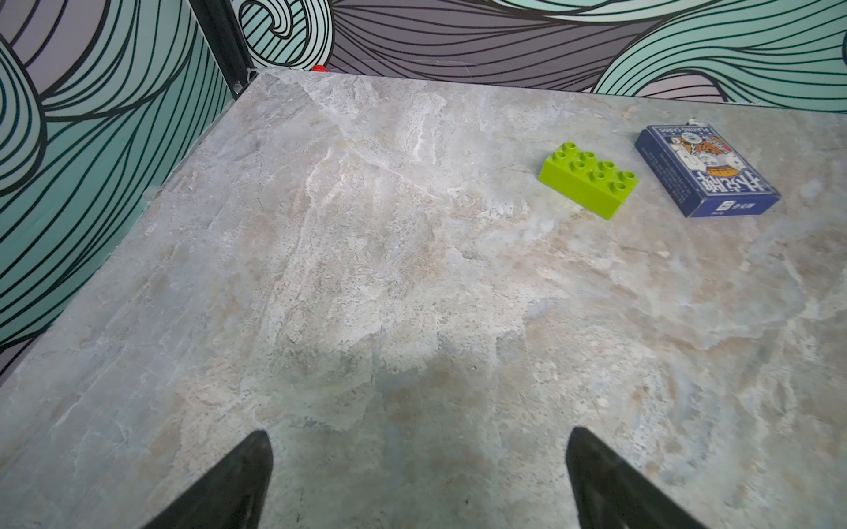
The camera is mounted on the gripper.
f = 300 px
After a quarter turn to the left, which edge would the green brick at (589,180) be closer to, the bottom or top? Answer: top
The blue card pack should sit in the middle of the final image. Adding canvas is not allowed, only trimming: which side, right or left? Answer: left
Would turning the camera left swing it away from or toward the green brick at (589,180)? Answer: away from
In the camera image, does the blue card pack fail to be on the gripper's right? Answer: no
